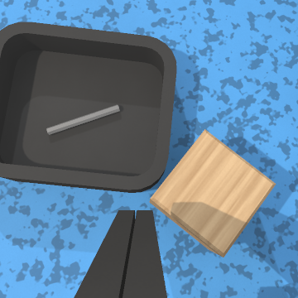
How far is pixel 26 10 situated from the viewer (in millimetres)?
223

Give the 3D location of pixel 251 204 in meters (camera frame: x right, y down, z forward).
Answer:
(0.048, 0.026, 0.157)

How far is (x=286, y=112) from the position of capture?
211mm

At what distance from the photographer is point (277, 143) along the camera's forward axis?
0.207 metres

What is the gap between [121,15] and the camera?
0.223m

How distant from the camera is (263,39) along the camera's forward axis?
8.67 inches

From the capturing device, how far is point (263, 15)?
22.4 centimetres

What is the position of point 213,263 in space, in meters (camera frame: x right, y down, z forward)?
(0.037, 0.065, 0.193)

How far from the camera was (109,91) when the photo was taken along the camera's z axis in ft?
0.687

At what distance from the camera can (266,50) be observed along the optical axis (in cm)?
21.9

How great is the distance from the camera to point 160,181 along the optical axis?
0.202 meters

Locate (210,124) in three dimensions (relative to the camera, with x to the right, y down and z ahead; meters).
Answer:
(0.038, -0.015, 0.209)
